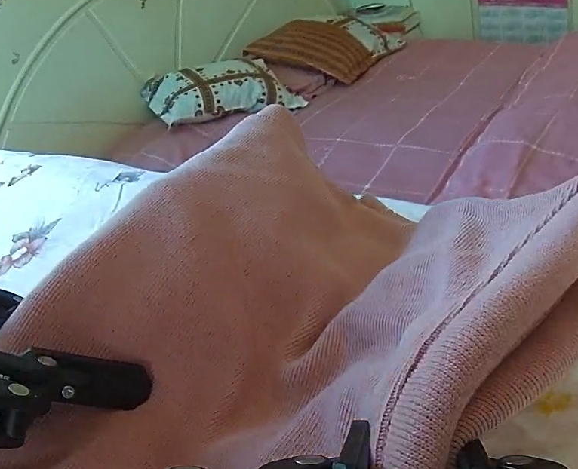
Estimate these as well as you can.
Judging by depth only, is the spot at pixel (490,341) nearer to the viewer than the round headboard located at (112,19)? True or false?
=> True
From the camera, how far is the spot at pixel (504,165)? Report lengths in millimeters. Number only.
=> 888
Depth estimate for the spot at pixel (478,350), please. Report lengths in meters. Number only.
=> 0.115
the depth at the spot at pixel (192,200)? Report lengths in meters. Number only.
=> 0.217
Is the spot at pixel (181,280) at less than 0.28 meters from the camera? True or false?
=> True
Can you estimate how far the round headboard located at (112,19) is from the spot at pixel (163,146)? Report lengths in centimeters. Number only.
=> 41.5
